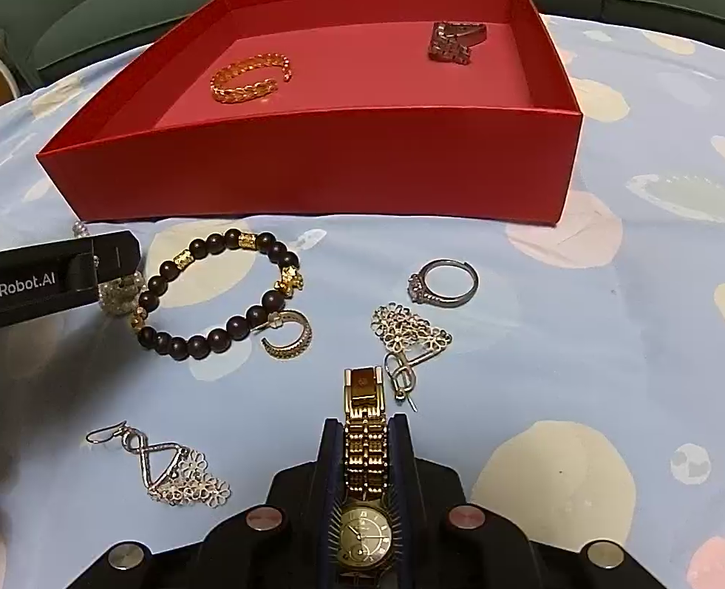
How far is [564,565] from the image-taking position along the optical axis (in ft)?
0.208

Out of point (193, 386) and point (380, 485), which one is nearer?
point (380, 485)

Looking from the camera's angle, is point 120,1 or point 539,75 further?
point 120,1

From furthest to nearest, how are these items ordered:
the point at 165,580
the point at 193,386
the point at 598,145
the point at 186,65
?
1. the point at 186,65
2. the point at 598,145
3. the point at 193,386
4. the point at 165,580

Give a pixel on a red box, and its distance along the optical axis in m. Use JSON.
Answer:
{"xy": [320, 158], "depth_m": 0.160}

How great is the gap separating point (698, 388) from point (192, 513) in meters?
0.163

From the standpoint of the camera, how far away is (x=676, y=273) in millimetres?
142

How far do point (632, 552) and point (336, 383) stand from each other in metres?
0.102

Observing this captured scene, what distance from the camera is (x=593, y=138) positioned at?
196mm

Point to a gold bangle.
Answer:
(250, 79)

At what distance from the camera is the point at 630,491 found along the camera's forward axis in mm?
102

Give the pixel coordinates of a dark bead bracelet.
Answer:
(216, 291)

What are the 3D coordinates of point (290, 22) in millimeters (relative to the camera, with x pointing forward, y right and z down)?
(330, -60, -229)

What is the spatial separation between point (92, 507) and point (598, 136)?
269 millimetres

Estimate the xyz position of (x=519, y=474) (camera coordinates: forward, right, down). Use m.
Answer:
(0.112, 0.043, 0.049)

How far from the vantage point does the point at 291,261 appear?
0.550 feet

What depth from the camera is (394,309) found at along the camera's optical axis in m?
0.152

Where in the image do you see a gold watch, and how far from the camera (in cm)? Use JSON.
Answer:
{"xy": [366, 499], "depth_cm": 10.1}

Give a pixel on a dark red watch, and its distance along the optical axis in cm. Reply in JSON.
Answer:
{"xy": [457, 40], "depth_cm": 26.3}

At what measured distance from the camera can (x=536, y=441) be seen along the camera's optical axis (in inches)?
4.59

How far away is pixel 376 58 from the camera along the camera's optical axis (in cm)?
27.6

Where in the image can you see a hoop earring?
[288,334]

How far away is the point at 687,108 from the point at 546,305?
194mm
